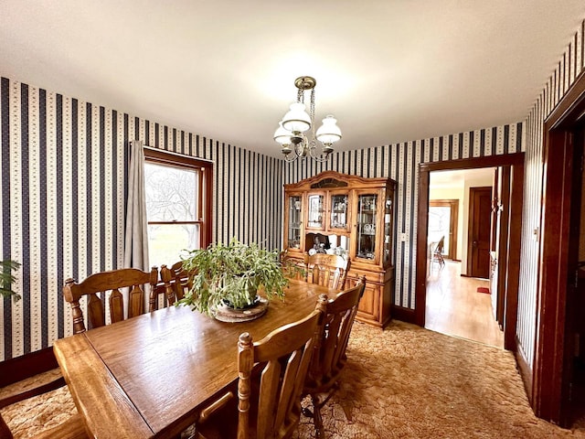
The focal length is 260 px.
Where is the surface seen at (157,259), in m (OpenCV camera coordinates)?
(-1.62, 0.48, 3.07)

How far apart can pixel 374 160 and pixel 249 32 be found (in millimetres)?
2642

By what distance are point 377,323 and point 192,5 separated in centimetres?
338

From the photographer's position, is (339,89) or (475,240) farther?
(475,240)

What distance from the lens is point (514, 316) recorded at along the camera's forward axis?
269cm

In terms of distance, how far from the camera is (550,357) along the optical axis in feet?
5.74

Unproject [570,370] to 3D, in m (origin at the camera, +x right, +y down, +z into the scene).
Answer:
(1.91, 1.04, 1.76)

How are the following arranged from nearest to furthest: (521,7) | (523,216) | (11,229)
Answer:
(521,7) → (11,229) → (523,216)

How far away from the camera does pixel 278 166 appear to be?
14.8 ft

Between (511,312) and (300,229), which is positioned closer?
(511,312)

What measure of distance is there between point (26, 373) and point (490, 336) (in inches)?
182

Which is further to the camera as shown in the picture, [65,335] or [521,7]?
[65,335]

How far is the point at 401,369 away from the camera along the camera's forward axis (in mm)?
2311

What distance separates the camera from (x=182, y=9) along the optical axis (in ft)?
4.16

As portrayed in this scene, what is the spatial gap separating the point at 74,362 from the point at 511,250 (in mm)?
3625

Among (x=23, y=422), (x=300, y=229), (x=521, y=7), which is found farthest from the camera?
(x=300, y=229)

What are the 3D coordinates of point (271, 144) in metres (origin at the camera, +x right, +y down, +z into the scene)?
(-0.29, -1.05, 3.61)

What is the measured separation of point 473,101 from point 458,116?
1.14ft

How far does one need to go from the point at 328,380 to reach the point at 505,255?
9.47 ft

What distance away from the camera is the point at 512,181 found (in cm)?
272

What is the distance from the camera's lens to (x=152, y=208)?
2984 millimetres

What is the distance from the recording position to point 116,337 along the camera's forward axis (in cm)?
131

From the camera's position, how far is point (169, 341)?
1.29 metres
